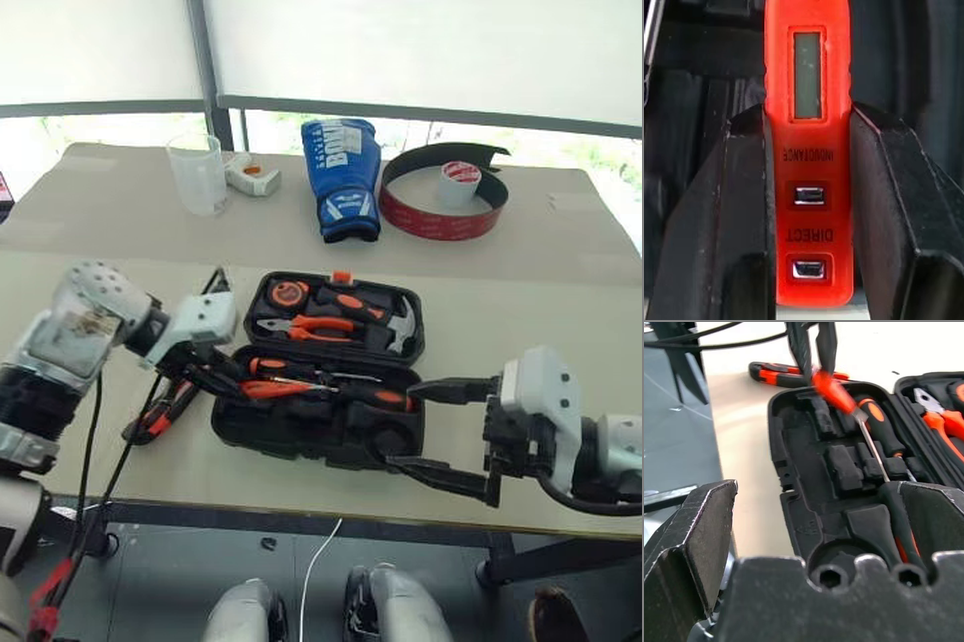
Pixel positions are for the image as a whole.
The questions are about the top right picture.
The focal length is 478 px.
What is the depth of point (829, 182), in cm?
9.1
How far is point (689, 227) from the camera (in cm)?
6.3
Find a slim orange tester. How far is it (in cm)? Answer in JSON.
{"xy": [808, 64], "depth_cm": 9.1}
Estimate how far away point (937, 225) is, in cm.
6.2
